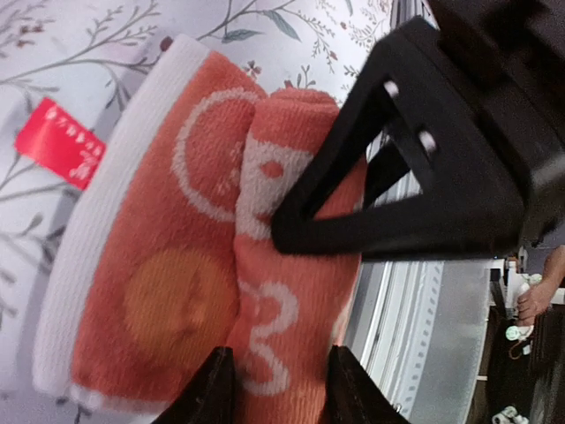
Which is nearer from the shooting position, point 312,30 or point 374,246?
point 374,246

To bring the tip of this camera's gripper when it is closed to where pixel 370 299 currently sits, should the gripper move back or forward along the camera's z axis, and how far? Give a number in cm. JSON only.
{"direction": "forward", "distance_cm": 10.2}

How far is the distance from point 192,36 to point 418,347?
289 millimetres

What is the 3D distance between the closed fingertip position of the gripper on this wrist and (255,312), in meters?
0.020

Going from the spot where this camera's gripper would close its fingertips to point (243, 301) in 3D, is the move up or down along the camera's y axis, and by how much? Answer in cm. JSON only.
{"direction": "up", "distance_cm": 1.9}

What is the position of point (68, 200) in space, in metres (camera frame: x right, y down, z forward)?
(-0.067, -0.002, 0.079)

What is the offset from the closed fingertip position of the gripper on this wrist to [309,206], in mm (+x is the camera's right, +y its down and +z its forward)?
(9, -52, 4)

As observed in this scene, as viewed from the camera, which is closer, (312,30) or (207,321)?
(207,321)

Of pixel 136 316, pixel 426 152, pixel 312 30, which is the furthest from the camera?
pixel 312 30

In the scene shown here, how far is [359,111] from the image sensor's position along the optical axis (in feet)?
0.280

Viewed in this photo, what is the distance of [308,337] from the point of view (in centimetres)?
8.4

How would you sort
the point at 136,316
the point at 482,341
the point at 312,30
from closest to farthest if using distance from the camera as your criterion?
the point at 136,316 < the point at 312,30 < the point at 482,341

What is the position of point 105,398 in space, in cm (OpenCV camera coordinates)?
(-5.6, 6.2, 7.3)

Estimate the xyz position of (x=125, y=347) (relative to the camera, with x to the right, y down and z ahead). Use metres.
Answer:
(-0.048, 0.044, 0.079)

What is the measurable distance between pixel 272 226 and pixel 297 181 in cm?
1.7

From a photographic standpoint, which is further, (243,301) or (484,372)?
(484,372)

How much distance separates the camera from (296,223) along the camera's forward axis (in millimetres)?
95

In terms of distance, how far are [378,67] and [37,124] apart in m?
0.106

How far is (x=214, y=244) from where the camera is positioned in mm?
102

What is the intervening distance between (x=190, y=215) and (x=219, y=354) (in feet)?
0.152

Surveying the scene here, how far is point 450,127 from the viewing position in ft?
0.180

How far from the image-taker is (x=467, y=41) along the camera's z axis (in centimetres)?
5.3

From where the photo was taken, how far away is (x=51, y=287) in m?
0.072

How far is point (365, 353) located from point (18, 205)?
0.661ft

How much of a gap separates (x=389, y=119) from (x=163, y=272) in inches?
3.46

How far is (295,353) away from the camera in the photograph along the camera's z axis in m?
0.082

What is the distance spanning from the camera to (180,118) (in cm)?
10.1
